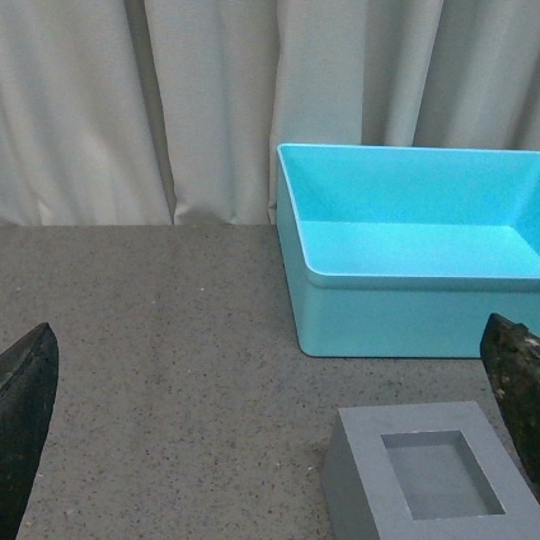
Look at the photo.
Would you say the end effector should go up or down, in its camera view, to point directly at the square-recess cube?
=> down
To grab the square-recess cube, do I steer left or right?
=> right
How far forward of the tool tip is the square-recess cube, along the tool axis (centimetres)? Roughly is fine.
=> 10 cm
